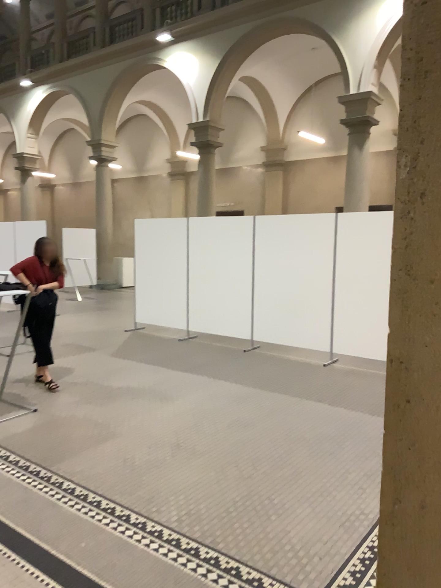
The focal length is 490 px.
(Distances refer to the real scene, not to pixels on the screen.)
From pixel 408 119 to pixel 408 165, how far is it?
0.06 meters

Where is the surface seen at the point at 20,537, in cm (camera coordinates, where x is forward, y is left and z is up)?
(252, 102, -129)

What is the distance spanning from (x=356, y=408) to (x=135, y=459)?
214cm

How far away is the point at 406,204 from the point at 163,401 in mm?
4192

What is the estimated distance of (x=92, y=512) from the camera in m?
2.79

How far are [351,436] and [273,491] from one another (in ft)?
3.66

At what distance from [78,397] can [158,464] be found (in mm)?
1692

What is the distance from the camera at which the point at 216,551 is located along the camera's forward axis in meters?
2.44

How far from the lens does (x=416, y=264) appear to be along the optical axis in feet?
2.28

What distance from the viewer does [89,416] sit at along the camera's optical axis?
14.1ft

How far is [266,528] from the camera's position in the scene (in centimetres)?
265

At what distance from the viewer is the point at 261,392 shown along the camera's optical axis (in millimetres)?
4961

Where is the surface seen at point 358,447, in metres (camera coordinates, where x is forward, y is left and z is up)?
(3.69, -1.04, -1.21)

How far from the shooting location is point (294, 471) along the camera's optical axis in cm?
332

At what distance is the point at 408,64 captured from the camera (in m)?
0.70

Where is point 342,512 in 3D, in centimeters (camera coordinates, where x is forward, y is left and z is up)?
(280, -70, -128)

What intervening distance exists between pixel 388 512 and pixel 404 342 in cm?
26

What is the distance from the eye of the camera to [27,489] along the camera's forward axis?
304 cm
